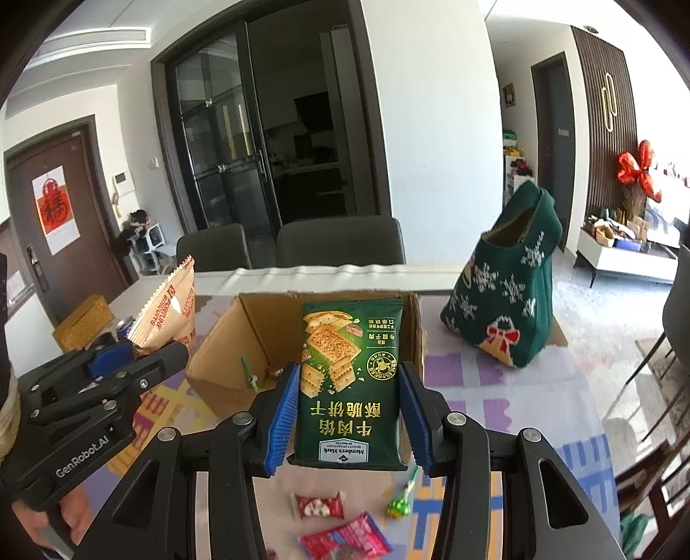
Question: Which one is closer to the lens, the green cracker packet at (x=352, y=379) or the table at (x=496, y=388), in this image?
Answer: the green cracker packet

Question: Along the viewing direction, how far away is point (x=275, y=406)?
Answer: approximately 8.4 cm

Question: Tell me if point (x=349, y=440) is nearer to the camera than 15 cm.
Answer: yes

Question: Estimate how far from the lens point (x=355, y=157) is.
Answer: approximately 137.6 cm

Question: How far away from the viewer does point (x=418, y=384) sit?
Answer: approximately 9.6 cm

